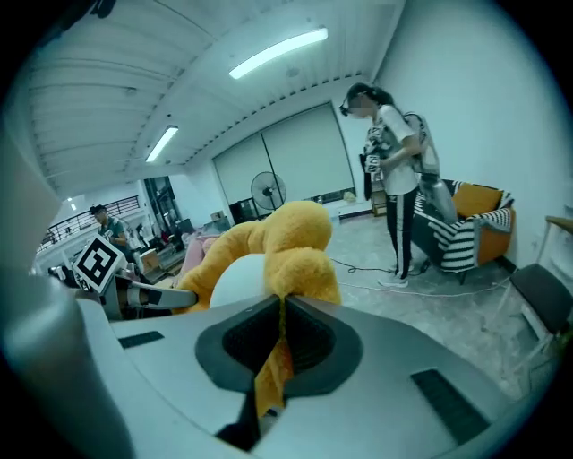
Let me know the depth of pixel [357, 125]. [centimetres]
215.0 centimetres

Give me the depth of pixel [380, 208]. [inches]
91.6 inches

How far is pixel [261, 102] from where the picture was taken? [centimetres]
224.4 centimetres

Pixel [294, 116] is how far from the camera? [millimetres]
2586 millimetres

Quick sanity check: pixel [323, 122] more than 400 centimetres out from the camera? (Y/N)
N

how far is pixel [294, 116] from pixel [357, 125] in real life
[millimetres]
1409 millimetres

